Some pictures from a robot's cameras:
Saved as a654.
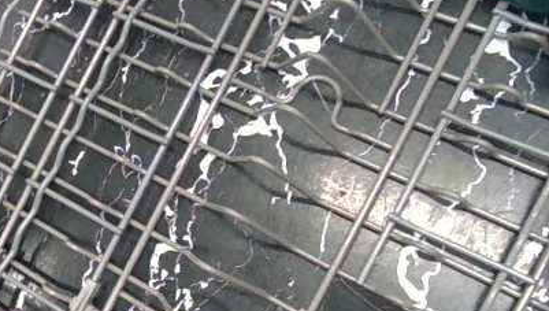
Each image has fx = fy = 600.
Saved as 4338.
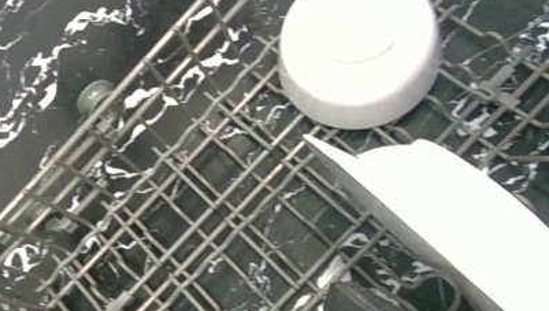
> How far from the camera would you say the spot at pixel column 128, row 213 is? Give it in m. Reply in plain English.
In this image, the depth of the spot at pixel column 128, row 213 is roughly 0.454 m.
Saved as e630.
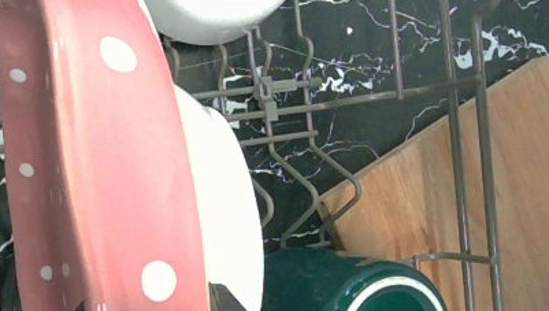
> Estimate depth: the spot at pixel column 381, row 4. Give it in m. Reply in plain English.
The spot at pixel column 381, row 4 appears at a camera distance of 0.421 m.
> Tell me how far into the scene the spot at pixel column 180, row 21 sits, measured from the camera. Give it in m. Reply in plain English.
In this image, the depth of the spot at pixel column 180, row 21 is roughly 0.311 m.
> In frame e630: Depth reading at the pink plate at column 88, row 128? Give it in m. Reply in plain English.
The pink plate at column 88, row 128 lies at roughly 0.093 m from the camera.
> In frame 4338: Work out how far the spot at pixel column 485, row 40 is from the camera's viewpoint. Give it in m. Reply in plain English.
By my estimate, the spot at pixel column 485, row 40 is 0.447 m from the camera.
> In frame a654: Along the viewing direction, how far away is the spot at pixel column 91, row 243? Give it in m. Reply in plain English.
The depth at the spot at pixel column 91, row 243 is 0.344 m.
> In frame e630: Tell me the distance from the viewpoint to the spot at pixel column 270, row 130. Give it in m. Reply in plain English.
The z-distance from the camera to the spot at pixel column 270, row 130 is 0.365 m.
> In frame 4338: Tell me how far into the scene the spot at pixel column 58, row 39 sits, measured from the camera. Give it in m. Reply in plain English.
The spot at pixel column 58, row 39 sits 0.537 m from the camera.
